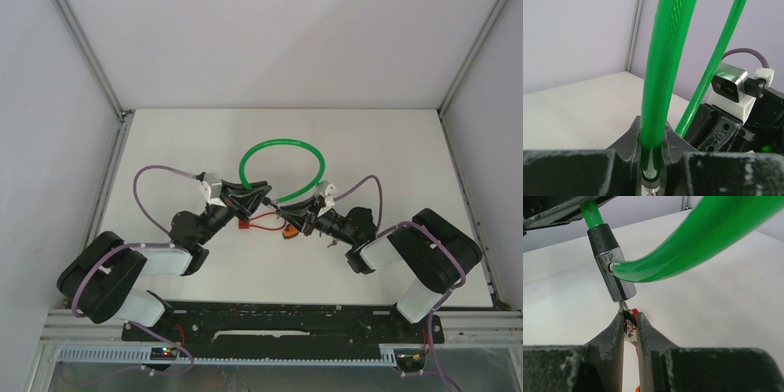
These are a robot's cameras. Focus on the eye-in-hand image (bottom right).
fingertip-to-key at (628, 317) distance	7 mm
